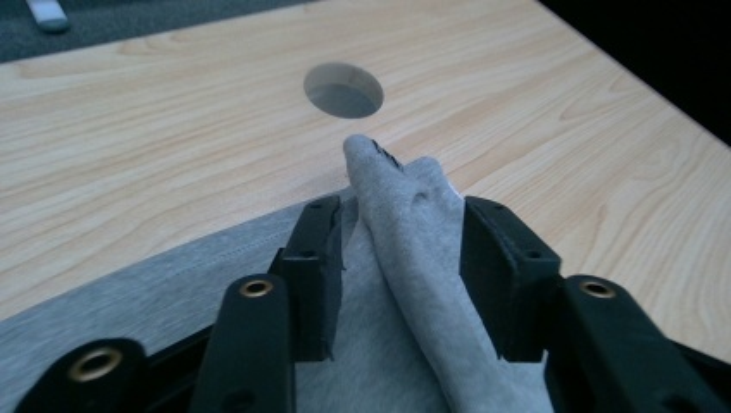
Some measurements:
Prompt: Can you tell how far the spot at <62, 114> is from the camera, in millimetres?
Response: Approximately 178 millimetres

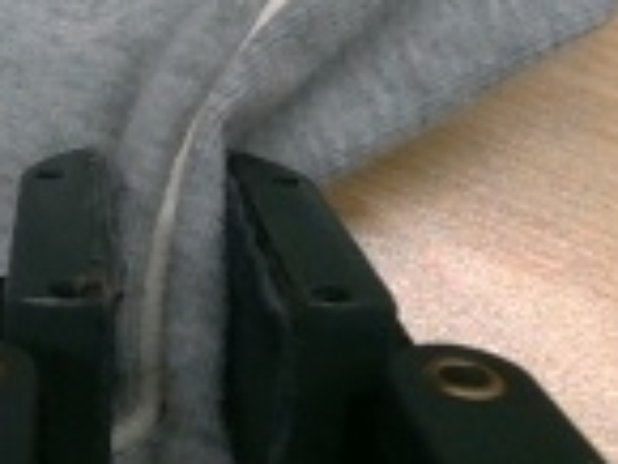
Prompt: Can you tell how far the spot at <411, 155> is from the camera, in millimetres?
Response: Approximately 110 millimetres

